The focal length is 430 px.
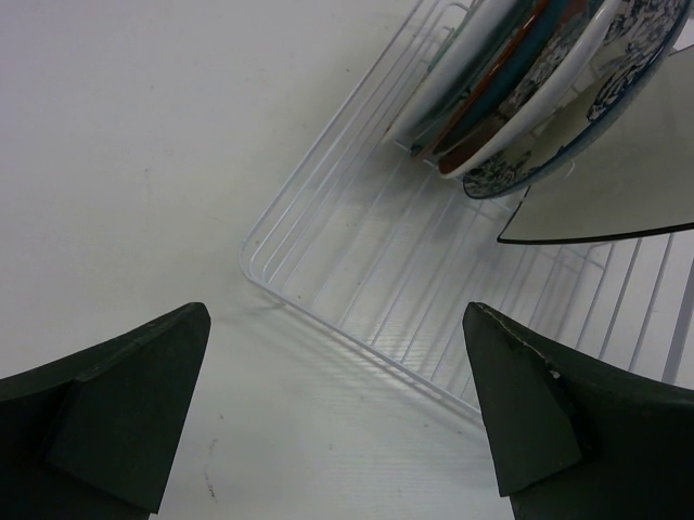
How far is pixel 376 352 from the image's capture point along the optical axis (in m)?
0.360

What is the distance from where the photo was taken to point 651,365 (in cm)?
40.9

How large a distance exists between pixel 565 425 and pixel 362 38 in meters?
0.472

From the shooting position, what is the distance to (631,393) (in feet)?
0.219

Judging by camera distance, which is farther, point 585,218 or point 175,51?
point 175,51

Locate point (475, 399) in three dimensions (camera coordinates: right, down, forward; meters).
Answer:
(0.110, 0.116, 0.369)

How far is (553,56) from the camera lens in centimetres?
27.2

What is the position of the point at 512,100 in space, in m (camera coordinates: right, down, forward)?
(0.113, -0.115, 0.292)

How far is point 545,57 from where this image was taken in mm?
276

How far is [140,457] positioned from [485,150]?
26.7cm

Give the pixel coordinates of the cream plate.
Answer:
(618,184)

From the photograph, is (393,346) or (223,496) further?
(393,346)

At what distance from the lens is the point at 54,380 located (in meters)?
0.080

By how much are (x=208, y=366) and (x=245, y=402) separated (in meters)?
0.041

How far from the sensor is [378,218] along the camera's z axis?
1.316ft

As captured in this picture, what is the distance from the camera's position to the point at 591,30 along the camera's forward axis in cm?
24.5

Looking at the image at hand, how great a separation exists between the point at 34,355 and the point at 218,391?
5.58 inches

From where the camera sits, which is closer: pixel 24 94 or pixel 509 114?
pixel 509 114
